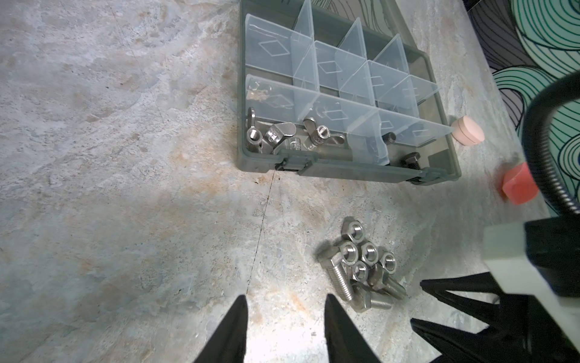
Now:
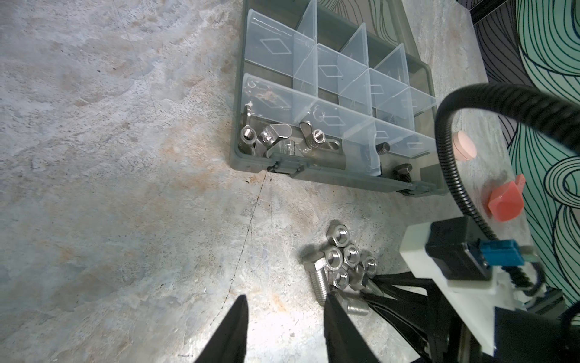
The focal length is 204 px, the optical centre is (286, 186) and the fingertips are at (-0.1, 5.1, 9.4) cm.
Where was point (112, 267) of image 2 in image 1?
[130, 275]
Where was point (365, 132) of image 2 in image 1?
[370, 124]
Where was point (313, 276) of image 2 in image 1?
[331, 272]
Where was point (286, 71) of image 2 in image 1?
[286, 72]
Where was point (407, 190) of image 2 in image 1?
[418, 178]
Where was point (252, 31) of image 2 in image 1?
[250, 36]
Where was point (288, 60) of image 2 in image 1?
[287, 60]
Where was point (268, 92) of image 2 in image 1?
[270, 93]
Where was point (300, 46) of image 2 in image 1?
[297, 46]
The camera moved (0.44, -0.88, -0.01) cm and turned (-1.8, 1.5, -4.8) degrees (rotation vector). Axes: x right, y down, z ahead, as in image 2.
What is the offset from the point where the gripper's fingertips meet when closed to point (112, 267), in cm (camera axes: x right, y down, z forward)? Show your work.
Same point in image 1: (130, 275)
Lens distortion: small
Corrected for the turn = (130, 275) rotated by (1.8, -1.5, 4.8) degrees = (117, 256)
Disparity in y = 256 - 267 = -11 px
Pixels from centre = 256 - 186 = 70 px
Depth = (focal length × move down - pixels from centre × move ahead) / disparity = (204 × (-0.88) - 70 × (-0.01)) / (-11) = (-179.52 - (-0.7)) / (-11) = -178.82 / (-11) = 16.3 cm
Right of the camera ≈ -13.9 cm
Down from the camera ≈ 6.1 cm
Offset = (right, down, depth) - fingertips = (-13.9, 6.1, 16.3) - (-0.1, 5.1, 9.4) = (-13.8, 1.0, 6.9) cm
Is that point where the fingertips would close? no
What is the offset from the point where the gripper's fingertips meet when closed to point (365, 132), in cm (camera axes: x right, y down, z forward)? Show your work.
Same point in image 1: (370, 124)
Lens distortion: small
Corrected for the turn = (370, 124) rotated by (1.8, -1.5, 4.8) degrees = (370, 125)
Disparity in y = 125 - 132 = -7 px, too small to triangulate
Depth ≈ 23.4 cm
Right of the camera ≈ 9.2 cm
Down from the camera ≈ -5.7 cm
Offset = (right, down, depth) - fingertips = (9.2, -5.7, 23.4) - (-0.1, 5.1, 9.4) = (9.3, -10.8, 14.0) cm
Is that point where the fingertips would close? no
